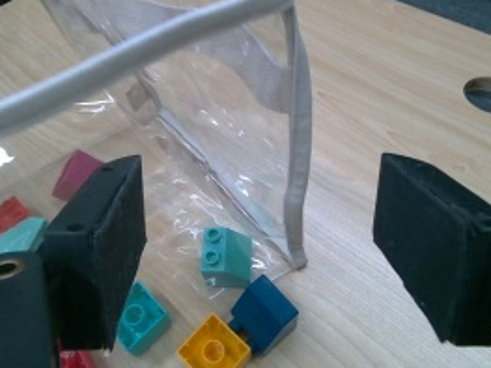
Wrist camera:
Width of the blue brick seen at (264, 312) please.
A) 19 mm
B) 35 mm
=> B) 35 mm
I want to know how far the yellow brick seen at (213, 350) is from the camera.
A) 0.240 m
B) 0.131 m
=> A) 0.240 m
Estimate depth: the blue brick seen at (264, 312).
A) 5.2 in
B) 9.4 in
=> B) 9.4 in
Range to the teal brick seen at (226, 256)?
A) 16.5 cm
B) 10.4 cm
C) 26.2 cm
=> C) 26.2 cm
